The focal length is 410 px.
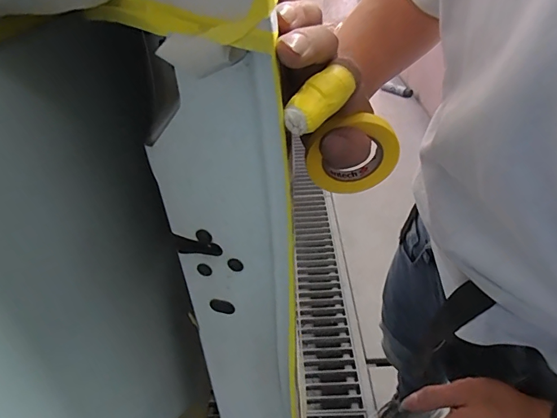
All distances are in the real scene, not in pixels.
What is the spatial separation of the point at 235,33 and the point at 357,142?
107mm

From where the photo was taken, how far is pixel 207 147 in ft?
0.93

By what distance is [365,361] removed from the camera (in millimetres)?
1365

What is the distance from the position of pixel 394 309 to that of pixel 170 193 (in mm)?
428

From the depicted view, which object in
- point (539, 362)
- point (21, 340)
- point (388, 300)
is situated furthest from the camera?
point (388, 300)

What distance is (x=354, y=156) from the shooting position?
0.854 feet

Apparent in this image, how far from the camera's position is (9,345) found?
0.902 ft

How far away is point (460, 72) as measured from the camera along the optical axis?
32.4cm

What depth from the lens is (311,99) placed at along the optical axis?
208mm

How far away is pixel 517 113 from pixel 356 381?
1.24 metres

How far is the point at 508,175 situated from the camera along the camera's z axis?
0.27m

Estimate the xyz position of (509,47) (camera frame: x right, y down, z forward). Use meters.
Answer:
(0.134, -0.093, 0.240)

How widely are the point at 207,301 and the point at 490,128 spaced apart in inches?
10.74

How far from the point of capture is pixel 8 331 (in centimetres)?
27.5

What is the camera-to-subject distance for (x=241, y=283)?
0.35m

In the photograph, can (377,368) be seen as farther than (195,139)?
Yes

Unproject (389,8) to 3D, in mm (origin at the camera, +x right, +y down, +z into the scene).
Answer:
(102, -186, 384)

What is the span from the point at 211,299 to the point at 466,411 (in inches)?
10.15

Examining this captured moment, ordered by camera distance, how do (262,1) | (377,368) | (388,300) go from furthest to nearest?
(377,368) → (388,300) → (262,1)

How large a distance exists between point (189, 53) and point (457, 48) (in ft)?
0.73

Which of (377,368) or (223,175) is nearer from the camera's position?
(223,175)

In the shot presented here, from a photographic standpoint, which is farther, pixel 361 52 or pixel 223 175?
pixel 361 52

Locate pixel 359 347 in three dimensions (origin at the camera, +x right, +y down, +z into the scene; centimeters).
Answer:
(27.5, 46.9, 140.0)
